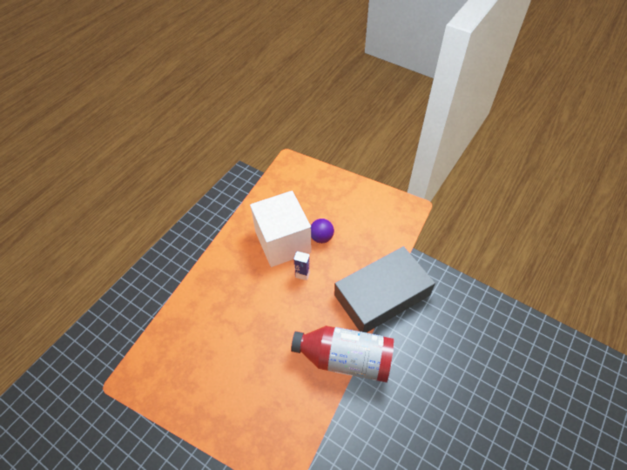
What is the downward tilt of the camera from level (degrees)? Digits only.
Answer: 55
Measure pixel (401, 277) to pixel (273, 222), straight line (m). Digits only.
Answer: 0.22
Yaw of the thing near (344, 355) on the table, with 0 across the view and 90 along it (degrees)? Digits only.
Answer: 12
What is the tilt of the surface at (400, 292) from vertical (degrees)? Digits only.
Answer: 90
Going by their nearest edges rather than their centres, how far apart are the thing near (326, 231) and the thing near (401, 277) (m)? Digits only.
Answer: 0.08
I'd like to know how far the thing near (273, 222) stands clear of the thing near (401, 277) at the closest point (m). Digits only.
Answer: 0.09
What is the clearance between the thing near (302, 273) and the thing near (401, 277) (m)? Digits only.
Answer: 0.05
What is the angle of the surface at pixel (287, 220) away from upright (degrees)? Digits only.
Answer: 90
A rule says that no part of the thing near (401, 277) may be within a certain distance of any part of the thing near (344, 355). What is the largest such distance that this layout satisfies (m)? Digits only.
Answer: 0.01
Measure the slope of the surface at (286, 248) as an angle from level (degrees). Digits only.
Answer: 90
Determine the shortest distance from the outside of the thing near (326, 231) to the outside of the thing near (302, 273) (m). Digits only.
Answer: 0.05
